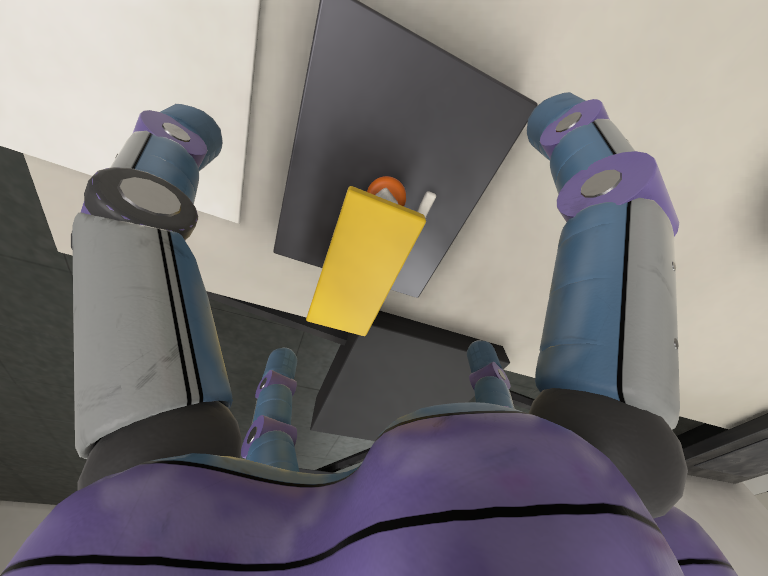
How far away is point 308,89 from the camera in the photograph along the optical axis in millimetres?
155

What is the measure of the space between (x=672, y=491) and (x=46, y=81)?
0.327 m

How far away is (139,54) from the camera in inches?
6.48

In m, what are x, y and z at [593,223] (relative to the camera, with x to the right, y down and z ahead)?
(0.050, -0.015, 0.066)

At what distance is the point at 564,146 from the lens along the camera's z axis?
0.091m

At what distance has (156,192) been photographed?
0.072 m

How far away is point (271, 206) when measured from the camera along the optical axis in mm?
226

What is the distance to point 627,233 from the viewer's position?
6.0cm

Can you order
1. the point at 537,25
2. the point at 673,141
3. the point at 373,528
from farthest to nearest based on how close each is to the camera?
the point at 673,141 → the point at 537,25 → the point at 373,528

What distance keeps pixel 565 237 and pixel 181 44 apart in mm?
230

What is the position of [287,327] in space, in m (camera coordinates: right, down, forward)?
(-0.489, 0.200, 1.395)

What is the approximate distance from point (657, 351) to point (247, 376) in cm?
188.2

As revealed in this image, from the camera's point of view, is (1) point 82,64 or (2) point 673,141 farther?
(2) point 673,141

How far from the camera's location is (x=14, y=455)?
223.7 cm

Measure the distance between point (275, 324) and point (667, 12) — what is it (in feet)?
4.766

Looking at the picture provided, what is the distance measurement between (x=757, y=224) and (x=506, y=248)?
0.713 feet

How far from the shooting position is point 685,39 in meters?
0.167

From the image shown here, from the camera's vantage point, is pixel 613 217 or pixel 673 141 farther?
pixel 673 141

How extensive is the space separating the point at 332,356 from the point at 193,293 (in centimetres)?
154.5

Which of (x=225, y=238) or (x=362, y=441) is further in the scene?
(x=362, y=441)

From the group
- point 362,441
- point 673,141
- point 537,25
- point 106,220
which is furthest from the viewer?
point 362,441

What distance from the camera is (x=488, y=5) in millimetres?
157

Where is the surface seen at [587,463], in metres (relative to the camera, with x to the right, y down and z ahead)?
(0.020, 0.017, 0.027)
